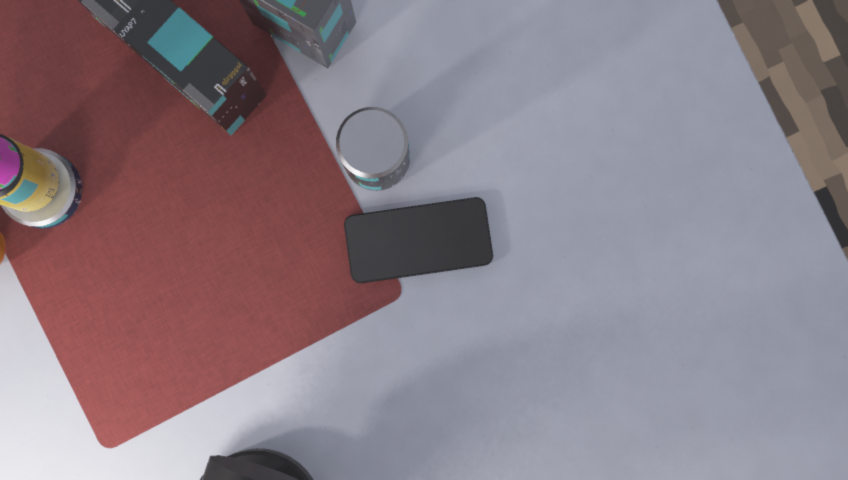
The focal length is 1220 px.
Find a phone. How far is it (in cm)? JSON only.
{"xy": [418, 240], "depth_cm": 133.4}
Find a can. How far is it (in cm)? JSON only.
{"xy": [373, 148], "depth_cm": 124.1}
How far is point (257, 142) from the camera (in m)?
1.353
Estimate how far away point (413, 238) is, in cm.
133.4
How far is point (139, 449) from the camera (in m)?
1.326
